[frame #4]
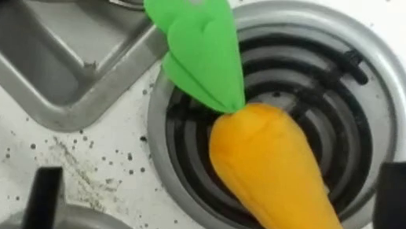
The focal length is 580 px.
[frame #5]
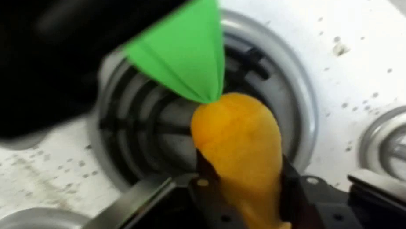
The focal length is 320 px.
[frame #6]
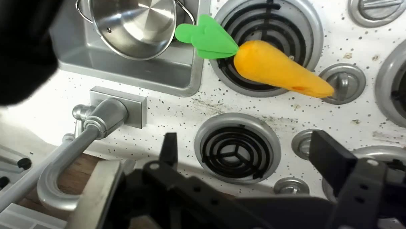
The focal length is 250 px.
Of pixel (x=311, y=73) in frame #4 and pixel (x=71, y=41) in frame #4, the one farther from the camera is pixel (x=71, y=41) in frame #4.
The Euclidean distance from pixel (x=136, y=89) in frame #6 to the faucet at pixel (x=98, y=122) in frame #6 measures 8.0 cm.
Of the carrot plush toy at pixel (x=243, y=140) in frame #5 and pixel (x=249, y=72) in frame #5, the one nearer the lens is the carrot plush toy at pixel (x=243, y=140) in frame #5.
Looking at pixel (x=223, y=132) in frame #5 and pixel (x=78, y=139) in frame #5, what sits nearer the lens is pixel (x=223, y=132) in frame #5.
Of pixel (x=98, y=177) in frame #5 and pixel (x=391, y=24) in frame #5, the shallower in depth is pixel (x=391, y=24) in frame #5.
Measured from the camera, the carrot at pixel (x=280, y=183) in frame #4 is 26.8 cm away.
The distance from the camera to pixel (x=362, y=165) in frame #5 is 19.7 cm.
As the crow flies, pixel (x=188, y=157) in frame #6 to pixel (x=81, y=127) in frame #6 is 17.7 cm.
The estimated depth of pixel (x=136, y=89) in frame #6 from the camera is 38.4 cm.
